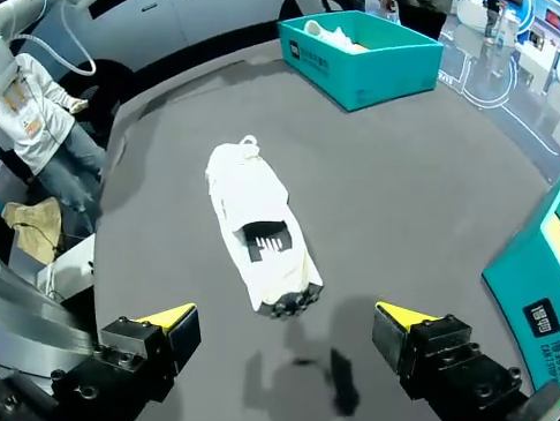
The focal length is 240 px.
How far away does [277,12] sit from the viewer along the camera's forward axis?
190.3cm

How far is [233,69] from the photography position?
2.348ft

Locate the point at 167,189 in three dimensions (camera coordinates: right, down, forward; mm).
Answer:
(-224, -43, 450)

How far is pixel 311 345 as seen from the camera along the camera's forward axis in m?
0.265

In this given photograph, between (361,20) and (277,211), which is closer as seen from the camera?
(277,211)

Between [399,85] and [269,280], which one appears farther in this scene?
[399,85]

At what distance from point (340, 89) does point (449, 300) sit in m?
0.447

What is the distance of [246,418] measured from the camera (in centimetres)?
22.0

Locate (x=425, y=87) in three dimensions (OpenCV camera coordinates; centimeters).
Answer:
(37.3, -32.5, 49.2)

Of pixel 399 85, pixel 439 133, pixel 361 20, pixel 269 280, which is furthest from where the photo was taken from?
pixel 361 20

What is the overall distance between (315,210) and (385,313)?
280mm

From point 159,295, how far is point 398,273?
0.352m

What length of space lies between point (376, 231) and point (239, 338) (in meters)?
0.241

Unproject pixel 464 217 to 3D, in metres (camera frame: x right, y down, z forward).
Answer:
(0.299, 0.008, 0.314)

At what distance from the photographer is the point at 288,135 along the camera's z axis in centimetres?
47.2

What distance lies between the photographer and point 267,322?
289 millimetres

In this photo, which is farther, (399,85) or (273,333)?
(399,85)

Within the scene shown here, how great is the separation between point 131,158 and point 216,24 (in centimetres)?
211.3

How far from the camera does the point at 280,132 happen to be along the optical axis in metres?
0.482

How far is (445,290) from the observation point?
0.869 feet

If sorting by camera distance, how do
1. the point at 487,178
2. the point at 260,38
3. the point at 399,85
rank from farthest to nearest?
the point at 260,38 → the point at 399,85 → the point at 487,178

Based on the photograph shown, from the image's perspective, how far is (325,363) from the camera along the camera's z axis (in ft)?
0.815

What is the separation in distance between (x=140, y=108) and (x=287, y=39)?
54.3 centimetres
